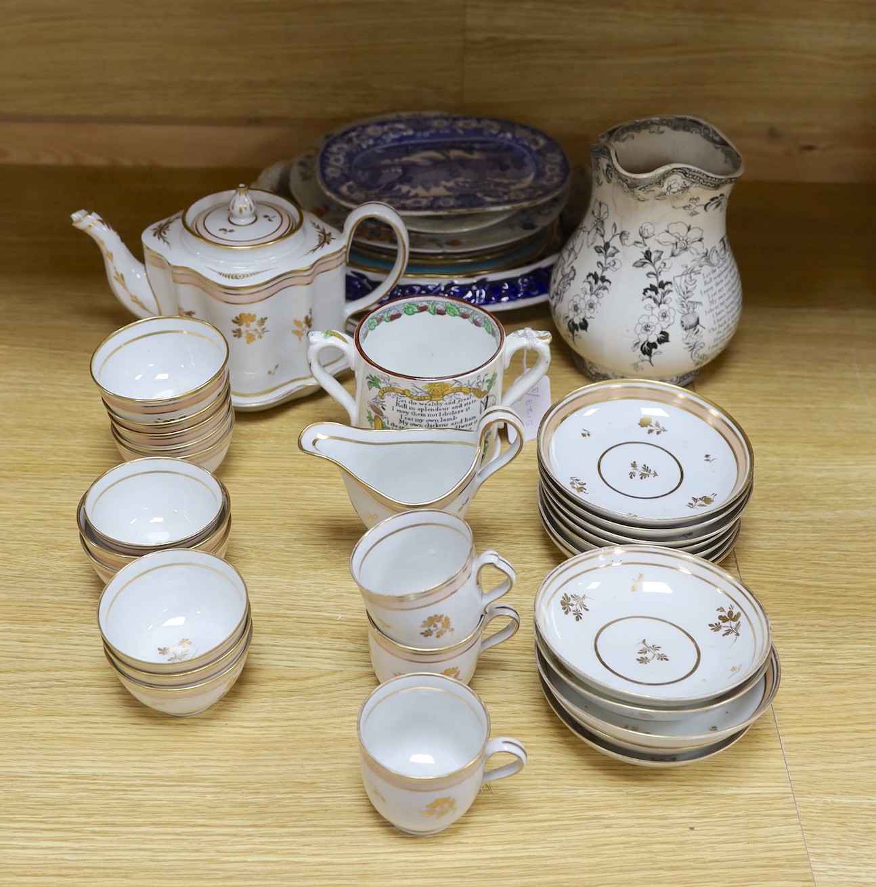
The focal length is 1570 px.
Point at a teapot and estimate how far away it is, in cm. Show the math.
Pixel: (249, 280)
Edges: (74, 225), (377, 302)
Size in the image = sqrt((377 - 74)^2 + (302 - 225)^2) = 313 px
Physical size ≈ 22.6 cm
Depth = focal length * physical size / size in the image = 1570 * 22.6 / 313 = 113.4 cm
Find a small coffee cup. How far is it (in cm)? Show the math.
Pixel: (428, 750)
Edges: (420, 674), (437, 832)
Size in the image = sqrt((437 - 420)^2 + (832 - 674)^2) = 159 px
Physical size ≈ 9.4 cm
Depth = focal length * physical size / size in the image = 1570 * 9.4 / 159 = 92.8 cm
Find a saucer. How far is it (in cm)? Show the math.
Pixel: (667, 729)
Edges: (567, 713), (763, 713)
Size in the image = 763 - 567 = 196 px
Physical size ≈ 11.7 cm
Depth = focal length * physical size / size in the image = 1570 * 11.7 / 196 = 93.7 cm
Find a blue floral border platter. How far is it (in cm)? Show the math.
Pixel: (443, 165)
Edges: (317, 163), (568, 166)
Size in the image = sqrt((568 - 317)^2 + (166 - 163)^2) = 251 px
Physical size ≈ 20.6 cm
Depth = focal length * physical size / size in the image = 1570 * 20.6 / 251 = 128.9 cm
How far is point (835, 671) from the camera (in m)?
1.006
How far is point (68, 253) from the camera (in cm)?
130.3
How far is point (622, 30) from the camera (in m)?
1.346
